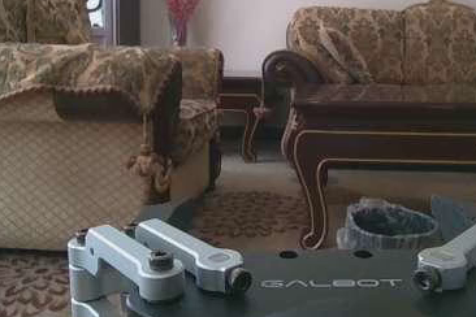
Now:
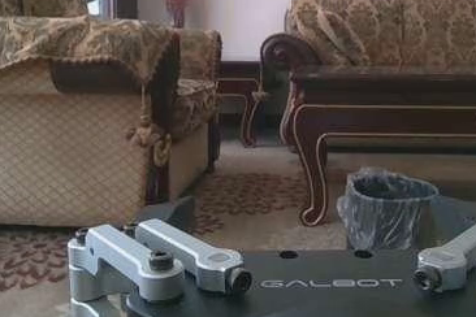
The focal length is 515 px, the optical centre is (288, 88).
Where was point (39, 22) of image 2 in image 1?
[43, 50]
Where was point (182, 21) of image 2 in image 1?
[184, 35]
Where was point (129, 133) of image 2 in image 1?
[130, 161]
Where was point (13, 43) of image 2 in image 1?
[17, 72]
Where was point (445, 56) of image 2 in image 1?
[446, 72]
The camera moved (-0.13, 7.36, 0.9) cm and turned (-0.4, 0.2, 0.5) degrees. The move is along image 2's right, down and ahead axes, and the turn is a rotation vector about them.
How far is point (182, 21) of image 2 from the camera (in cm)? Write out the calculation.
In image 1: (184, 35)
Lens distortion: small
With the camera's turn undone = (184, 35) rotated by (0.4, -0.2, -0.5) degrees = (182, 32)
Disparity in y = 32 − 21 = 11 px
Pixels from centre = 32 − 88 = -56 px
Depth = (focal length × move down − pixels from centre × move ahead) ÷ disparity = (515 × 7.36 − (-56) × 0.9) ÷ 11 = (3790.4 − (-50.4)) ÷ 11 = 3840.8 ÷ 11 = 349.2 cm
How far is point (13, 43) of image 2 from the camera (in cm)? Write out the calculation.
In image 1: (17, 72)
Lens distortion: small
With the camera's turn undone = (17, 72) rotated by (0.4, -0.2, -0.5) degrees = (14, 71)
Disparity in y = 71 − 43 = 28 px
Pixels from centre = 71 − 88 = -17 px
Depth = (focal length × move down − pixels from centre × move ahead) ÷ disparity = (515 × 7.36 − (-17) × 0.9) ÷ 28 = (3790.4 − (-15.3)) ÷ 28 = 3805.7 ÷ 28 = 135.9 cm
